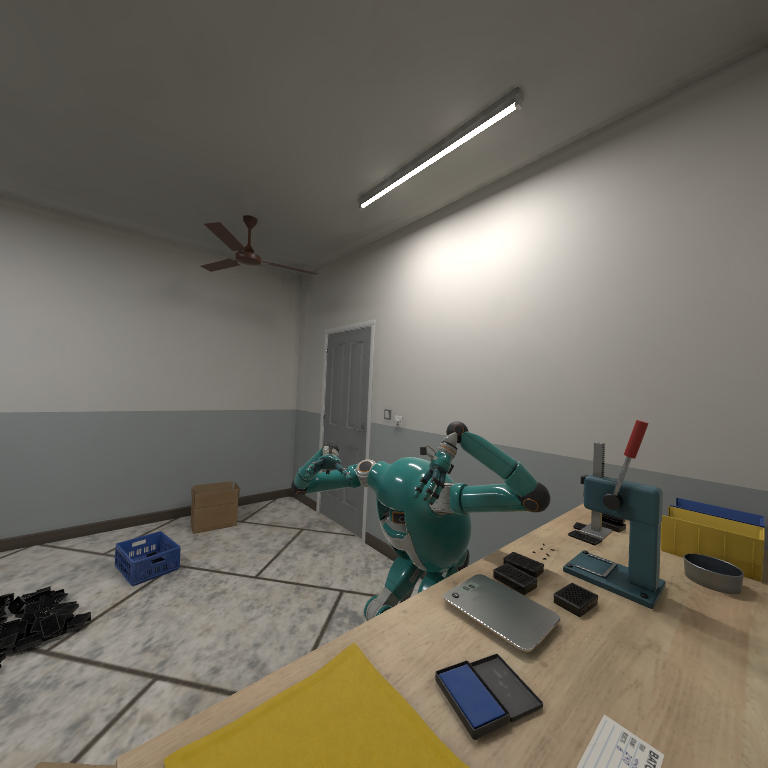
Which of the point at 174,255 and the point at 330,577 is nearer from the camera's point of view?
the point at 330,577

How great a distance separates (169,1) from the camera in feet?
3.923

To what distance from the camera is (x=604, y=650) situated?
2.212 ft

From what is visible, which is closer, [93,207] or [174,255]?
[93,207]

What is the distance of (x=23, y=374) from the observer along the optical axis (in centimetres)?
264.3

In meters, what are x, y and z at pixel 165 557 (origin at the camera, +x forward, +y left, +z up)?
(2.363, 1.580, -1.254)

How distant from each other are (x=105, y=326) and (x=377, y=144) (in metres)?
2.852

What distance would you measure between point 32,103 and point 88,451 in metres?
2.520

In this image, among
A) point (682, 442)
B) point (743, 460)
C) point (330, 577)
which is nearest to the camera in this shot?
point (743, 460)

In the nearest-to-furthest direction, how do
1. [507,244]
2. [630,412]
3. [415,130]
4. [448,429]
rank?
[448,429], [630,412], [415,130], [507,244]

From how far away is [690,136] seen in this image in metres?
1.415

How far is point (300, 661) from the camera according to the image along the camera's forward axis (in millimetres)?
615

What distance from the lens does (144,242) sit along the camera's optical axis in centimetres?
313.9

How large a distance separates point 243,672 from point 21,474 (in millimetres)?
2569

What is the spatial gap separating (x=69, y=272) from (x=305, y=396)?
7.826 feet

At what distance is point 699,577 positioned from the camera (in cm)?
93.0

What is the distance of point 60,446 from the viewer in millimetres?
2790

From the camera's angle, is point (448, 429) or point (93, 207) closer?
point (448, 429)

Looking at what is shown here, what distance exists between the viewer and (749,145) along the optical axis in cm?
128.2

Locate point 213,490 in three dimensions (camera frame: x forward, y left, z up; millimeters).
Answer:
(3355, 1750, -1093)

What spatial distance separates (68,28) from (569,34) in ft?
6.461

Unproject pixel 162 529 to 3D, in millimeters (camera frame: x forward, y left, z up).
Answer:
(3080, 2087, -1371)

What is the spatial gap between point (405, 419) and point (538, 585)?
5.949ft
